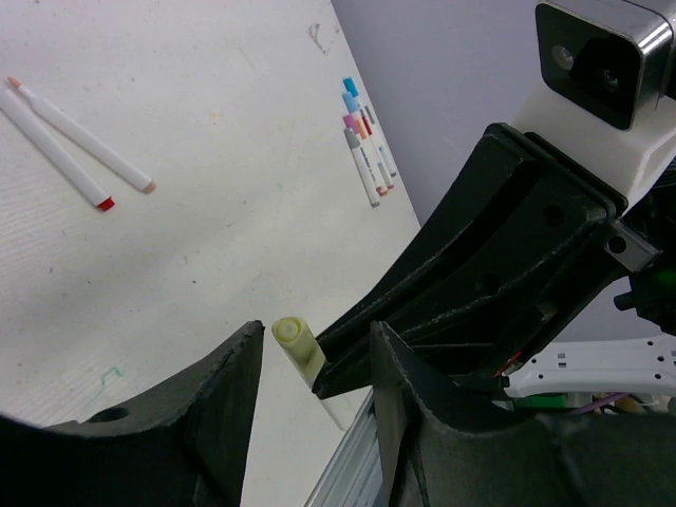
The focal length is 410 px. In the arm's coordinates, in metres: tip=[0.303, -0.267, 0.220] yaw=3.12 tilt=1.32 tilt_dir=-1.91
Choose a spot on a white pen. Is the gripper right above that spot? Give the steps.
White pen: at (40, 105)
Going straight down, the gripper lands at: (83, 358)
Offset right in the picture ~ -0.061 m
Offset up in the picture ~ 0.162 m
Picture right, in the arm's axes = (cos(yaw), sin(yaw)) = (cos(3.12), sin(3.12)) = (-1.000, 0.022)
Picture up, in the arm's axes = (-sin(yaw), cos(yaw)) = (-0.022, -1.000)
Move = offset right * picture right + offset up * picture up = -0.061 * (-1.000, 0.022) + 0.162 * (-0.022, -1.000) = (0.057, -0.163) m
Goal = tip + move = (0.303, -0.267) + (0.057, -0.163) = (0.360, -0.430) m
Length of the move = sqrt(0.057**2 + (-0.163)**2) = 0.173 m
Lined up (within 0.02 m)? 0.173 >= 0.02, so no
